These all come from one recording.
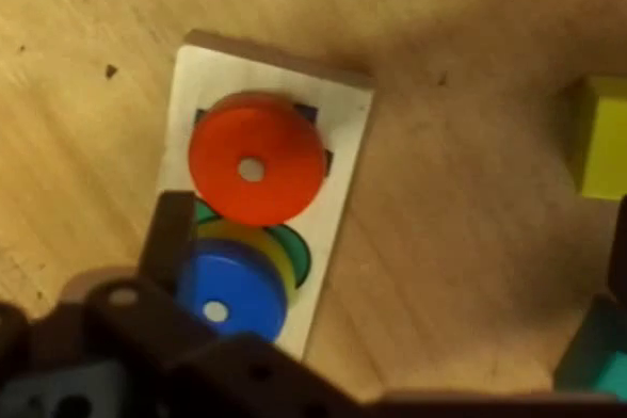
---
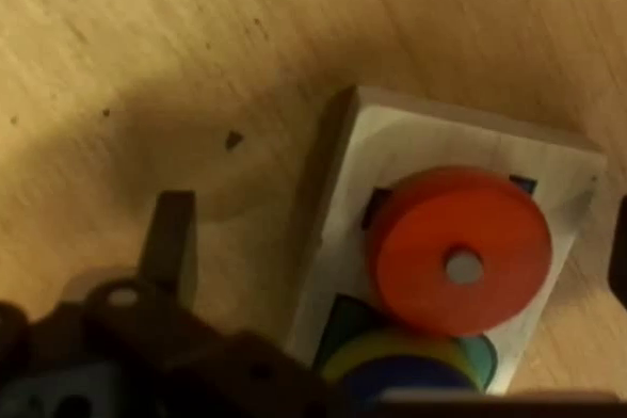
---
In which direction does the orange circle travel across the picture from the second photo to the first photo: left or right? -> left
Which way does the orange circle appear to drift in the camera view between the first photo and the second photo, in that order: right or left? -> right
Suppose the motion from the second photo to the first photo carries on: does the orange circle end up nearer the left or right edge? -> left
